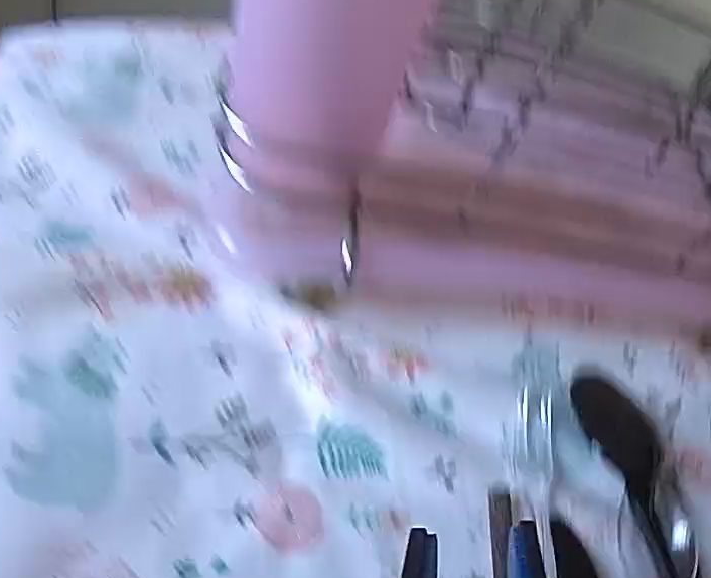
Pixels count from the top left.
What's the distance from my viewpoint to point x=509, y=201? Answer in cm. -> about 22.2 centimeters
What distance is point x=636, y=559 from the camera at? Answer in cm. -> about 18.5 centimeters
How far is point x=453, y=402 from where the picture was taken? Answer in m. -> about 0.210 meters
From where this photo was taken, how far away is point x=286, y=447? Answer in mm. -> about 191 millimeters
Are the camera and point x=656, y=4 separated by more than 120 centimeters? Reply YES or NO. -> NO
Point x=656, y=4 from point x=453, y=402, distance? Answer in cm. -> about 102.2 centimeters
